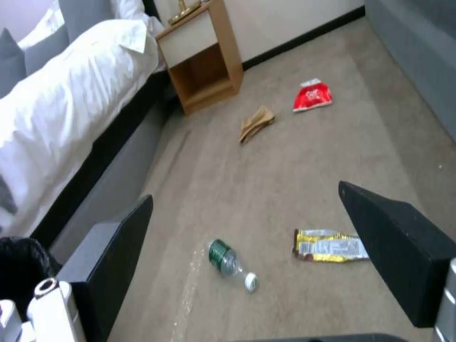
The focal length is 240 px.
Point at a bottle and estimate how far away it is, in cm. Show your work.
Position in the image: (229, 262)
Opposite edges: (222, 275), (239, 261)
Span in the image = sqrt((239 - 222)^2 + (275 - 261)^2) = 22 px
Physical span: about 5.8 cm
Distance = focal length * physical span / span in the image = 240 * 5.8 / 22 = 63.3 cm
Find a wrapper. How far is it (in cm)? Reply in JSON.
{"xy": [330, 245], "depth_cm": 57.6}
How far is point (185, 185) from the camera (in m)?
1.069
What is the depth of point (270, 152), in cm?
95.1
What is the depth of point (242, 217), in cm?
78.5
